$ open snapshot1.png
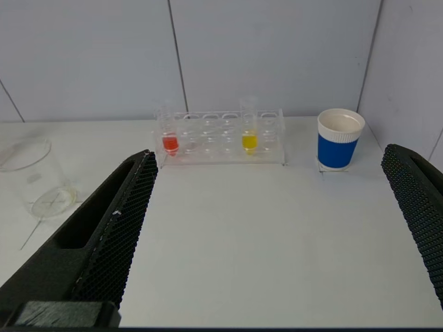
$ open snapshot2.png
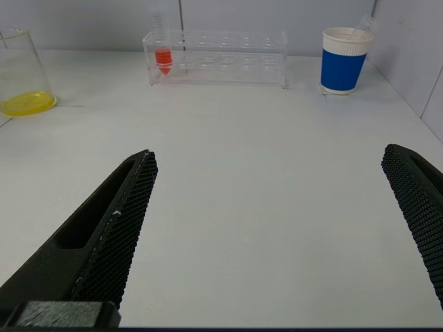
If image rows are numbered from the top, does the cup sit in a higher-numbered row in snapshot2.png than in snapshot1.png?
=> No
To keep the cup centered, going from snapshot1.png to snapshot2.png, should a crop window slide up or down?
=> Up
